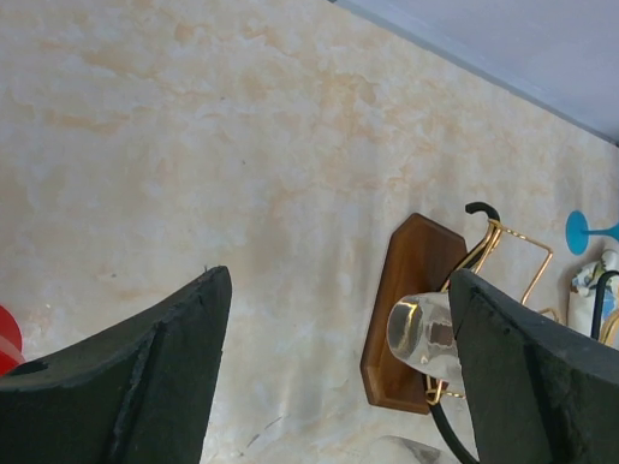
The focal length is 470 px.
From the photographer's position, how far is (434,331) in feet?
1.11

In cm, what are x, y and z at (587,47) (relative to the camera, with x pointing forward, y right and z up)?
(57.7, 36.0, 23.9)

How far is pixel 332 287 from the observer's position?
478mm

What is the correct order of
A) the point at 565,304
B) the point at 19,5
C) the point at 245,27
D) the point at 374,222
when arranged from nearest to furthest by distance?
the point at 19,5 < the point at 245,27 < the point at 374,222 < the point at 565,304

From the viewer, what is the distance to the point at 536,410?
81 mm

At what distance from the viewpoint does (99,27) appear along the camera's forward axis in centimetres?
36.1

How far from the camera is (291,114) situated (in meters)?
0.45

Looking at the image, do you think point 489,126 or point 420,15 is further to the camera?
point 489,126

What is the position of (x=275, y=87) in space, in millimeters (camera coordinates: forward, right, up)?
(445, -32, 138)

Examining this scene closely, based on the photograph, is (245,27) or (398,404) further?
(398,404)

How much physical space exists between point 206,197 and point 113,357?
0.33 m

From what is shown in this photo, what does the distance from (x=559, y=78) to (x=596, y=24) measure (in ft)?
0.46

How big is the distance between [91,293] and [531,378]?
34.0 cm

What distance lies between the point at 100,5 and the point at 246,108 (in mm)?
137

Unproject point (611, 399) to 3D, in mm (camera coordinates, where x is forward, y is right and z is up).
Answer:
(58, 39, -22)

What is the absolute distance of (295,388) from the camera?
45.1 cm

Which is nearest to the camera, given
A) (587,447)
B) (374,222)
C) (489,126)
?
(587,447)

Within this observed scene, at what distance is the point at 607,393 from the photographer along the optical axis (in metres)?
0.06

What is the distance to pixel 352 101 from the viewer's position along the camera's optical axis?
0.50m

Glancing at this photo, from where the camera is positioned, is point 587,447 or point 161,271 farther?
point 161,271

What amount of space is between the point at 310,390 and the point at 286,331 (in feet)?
0.22

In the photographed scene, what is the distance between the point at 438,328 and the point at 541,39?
0.44 metres

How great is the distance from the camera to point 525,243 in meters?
0.67
